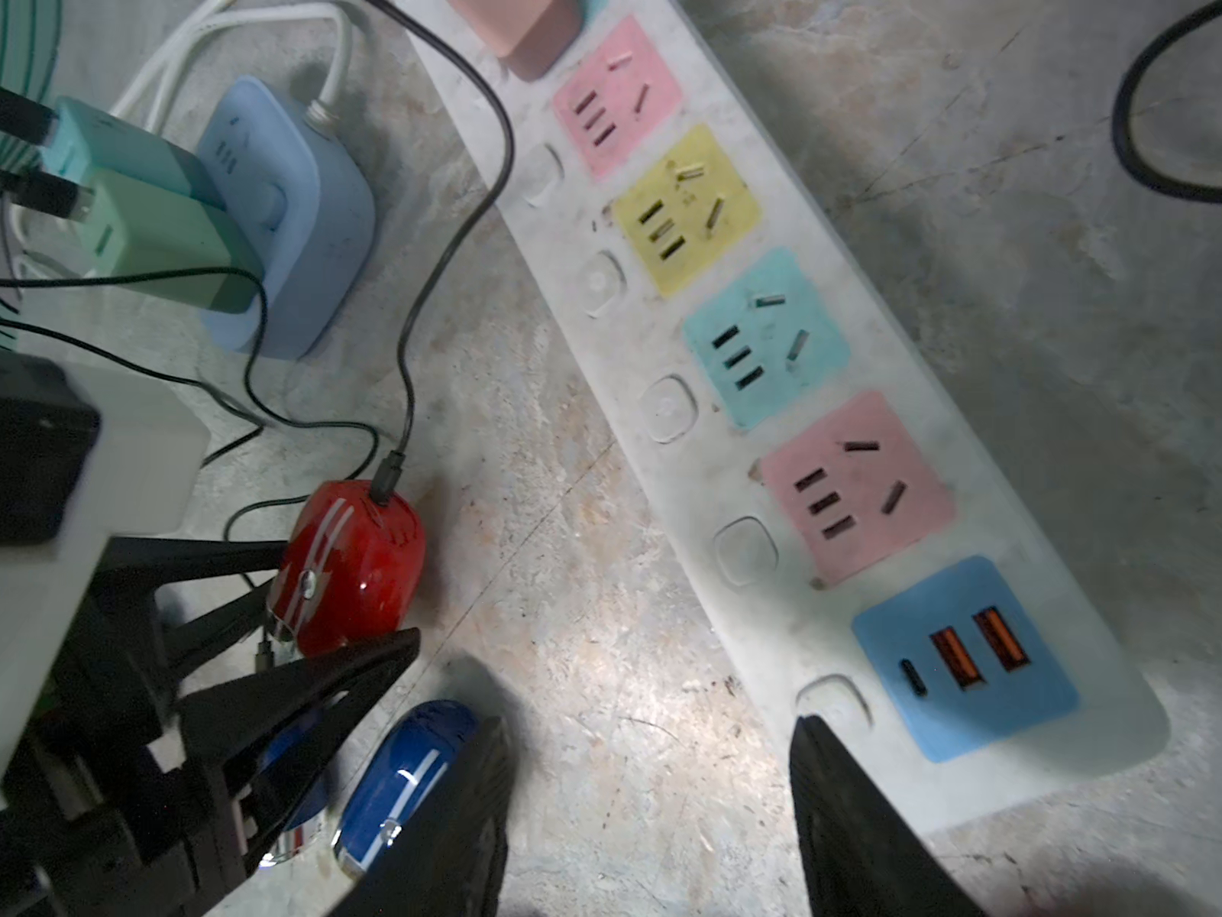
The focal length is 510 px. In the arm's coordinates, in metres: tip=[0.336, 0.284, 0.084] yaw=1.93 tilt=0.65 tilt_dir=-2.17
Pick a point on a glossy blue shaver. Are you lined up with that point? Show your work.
Glossy blue shaver: pixel (402, 778)
Spot straight below the gripper: (739, 636)
Offset right in the picture ≈ -0.120 m
Offset up in the picture ≈ -0.056 m
Picture right, in the arm's axes = (cos(yaw), sin(yaw)) = (cos(1.93), sin(1.93)) = (-0.352, 0.936)
Picture up, in the arm's axes = (-sin(yaw), cos(yaw)) = (-0.936, -0.352)
Move = offset right × picture right + offset up × picture up = -0.120 × (-0.352, 0.936) + (-0.056) × (-0.936, -0.352) = (0.095, -0.093) m
Target = tip + move = (0.336, 0.284) + (0.095, -0.093) = (0.431, 0.191) m
Distance to move = √(0.095² + (-0.093)²) = 0.133 m
Lined up (within 0.02 m)? 0.133 ≥ 0.02, so no
